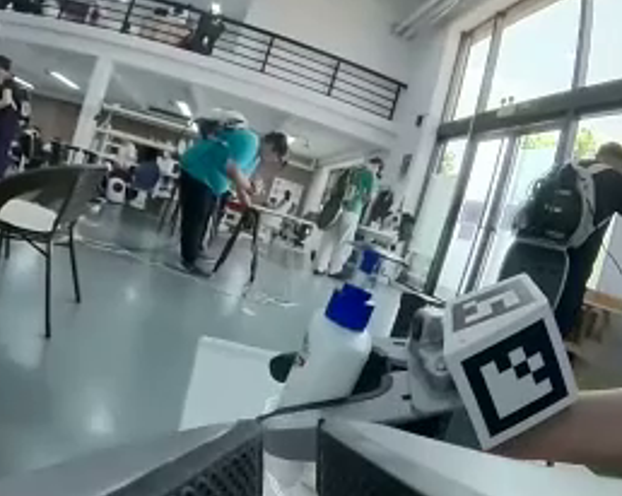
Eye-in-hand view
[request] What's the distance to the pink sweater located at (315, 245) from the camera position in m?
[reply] no pink sweater in view
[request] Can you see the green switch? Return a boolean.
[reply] false
[request] Range to the bottle located at (333, 340) in m?
[reply] 0.22
